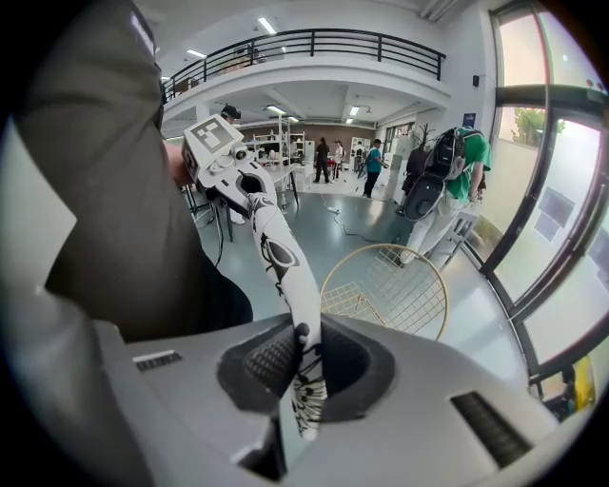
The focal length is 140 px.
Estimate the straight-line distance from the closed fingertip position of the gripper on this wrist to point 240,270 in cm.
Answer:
151.7

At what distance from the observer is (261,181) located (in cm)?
24.5

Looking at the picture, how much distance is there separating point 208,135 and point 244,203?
0.519 feet

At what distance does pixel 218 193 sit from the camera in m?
0.216

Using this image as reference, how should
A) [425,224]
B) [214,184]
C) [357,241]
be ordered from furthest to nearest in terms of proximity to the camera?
[357,241]
[425,224]
[214,184]

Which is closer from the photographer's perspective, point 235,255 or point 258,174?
point 258,174

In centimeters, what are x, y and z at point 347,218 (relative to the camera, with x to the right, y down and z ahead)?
(69.5, -40.7, 239.5)

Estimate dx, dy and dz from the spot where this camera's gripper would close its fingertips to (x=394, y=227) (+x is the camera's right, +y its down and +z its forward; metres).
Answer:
(1.473, -0.293, 2.095)

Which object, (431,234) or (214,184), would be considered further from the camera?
(431,234)

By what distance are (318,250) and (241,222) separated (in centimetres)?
129.3

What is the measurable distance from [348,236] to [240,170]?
188.8 cm

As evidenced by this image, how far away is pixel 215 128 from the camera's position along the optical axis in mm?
205

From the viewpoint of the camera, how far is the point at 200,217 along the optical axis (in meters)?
2.326

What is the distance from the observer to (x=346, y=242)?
1871 mm

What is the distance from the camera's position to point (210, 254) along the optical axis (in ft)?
5.213

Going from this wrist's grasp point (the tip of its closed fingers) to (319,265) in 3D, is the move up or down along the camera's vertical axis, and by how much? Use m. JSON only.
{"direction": "down", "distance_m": 0.207}

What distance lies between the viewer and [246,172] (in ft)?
0.765

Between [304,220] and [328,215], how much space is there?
45.2 cm

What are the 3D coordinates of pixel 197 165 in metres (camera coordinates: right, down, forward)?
(-0.187, -0.132, 0.193)

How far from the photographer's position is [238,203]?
21.7 centimetres

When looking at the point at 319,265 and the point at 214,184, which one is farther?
the point at 319,265

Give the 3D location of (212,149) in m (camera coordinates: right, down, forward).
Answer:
(-0.165, -0.161, 0.199)

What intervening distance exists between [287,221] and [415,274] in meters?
1.913

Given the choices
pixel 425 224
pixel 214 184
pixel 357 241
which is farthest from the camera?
pixel 357 241

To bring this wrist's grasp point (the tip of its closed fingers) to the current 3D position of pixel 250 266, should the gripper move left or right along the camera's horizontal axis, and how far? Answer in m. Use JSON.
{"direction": "left", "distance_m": 0.599}

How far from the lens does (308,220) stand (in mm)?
2320

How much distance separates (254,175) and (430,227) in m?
1.717
